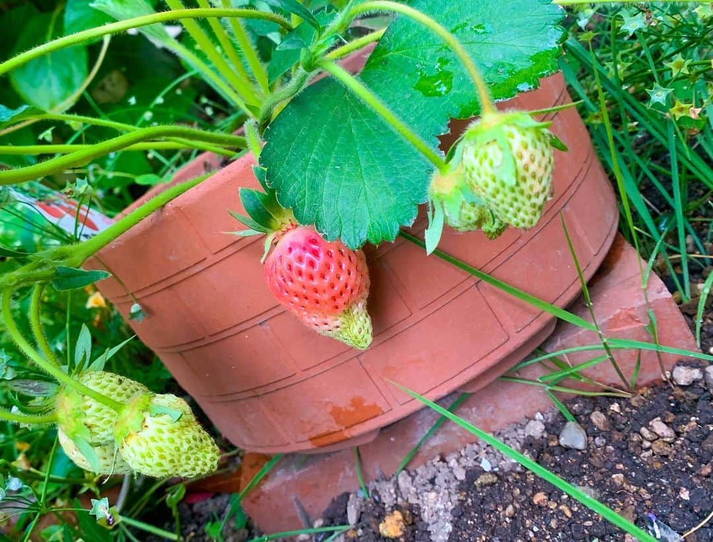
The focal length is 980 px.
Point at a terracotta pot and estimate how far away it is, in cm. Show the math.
Location: (405, 307)
Edge pixels: (144, 342), (605, 253)
Apparent size = sqrt((605 - 144)^2 + (342 - 253)^2) = 470 px
Real size: about 16.6 cm
Distance from the camera = focal length * real size / apparent size = 980 * 16.6 / 470 = 34.6 cm
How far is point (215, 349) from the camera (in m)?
0.35
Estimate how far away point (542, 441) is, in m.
0.36
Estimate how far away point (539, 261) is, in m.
0.34
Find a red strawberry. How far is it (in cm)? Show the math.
Location: (321, 284)
Edge pixels: (280, 236), (370, 343)
Apparent size = sqrt((370 - 280)^2 + (343 - 236)^2) = 140 px
Real size: about 4.4 cm
Distance from the camera = focal length * real size / apparent size = 980 * 4.4 / 140 = 30.8 cm
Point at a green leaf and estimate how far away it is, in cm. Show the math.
Location: (343, 166)
Edge pixels: (280, 113), (408, 223)
Apparent size = sqrt((408 - 280)^2 + (223 - 113)^2) = 169 px
Real size: about 5.2 cm
Distance from the camera = focal length * real size / apparent size = 980 * 5.2 / 169 = 30.2 cm
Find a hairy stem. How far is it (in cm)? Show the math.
Location: (131, 220)
Edge pixels: (74, 257), (208, 175)
Apparent size = sqrt((208 - 74)^2 + (257 - 175)^2) = 157 px
Real size: about 5.3 cm
Distance from the camera = focal length * real size / apparent size = 980 * 5.3 / 157 = 33.1 cm
